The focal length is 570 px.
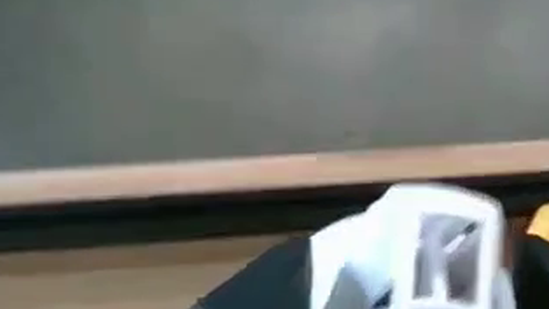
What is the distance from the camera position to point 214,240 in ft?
1.004

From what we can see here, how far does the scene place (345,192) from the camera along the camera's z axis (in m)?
0.293

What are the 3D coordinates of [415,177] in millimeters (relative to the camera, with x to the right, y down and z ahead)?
(76, 12, 296)

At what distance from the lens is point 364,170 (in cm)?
30.2

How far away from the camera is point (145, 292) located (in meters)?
0.298

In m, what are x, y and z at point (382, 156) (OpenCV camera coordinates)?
(0.060, 0.001, 0.308)

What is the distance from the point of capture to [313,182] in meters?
0.300

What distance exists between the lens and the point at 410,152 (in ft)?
1.011

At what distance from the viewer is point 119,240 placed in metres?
0.306

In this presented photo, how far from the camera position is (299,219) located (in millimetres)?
295

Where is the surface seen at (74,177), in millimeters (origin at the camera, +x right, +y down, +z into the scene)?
(-102, 12, 316)

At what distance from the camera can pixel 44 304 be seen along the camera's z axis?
29.9 cm

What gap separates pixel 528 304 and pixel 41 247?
0.271 m
